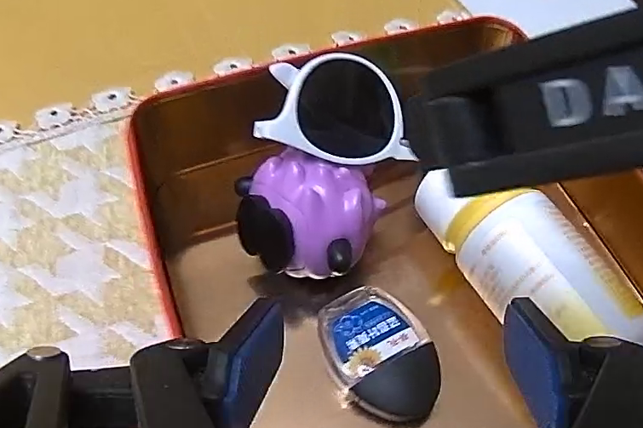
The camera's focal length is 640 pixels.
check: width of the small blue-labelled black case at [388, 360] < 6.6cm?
Yes.
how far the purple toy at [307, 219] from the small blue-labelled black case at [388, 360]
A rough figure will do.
6cm.
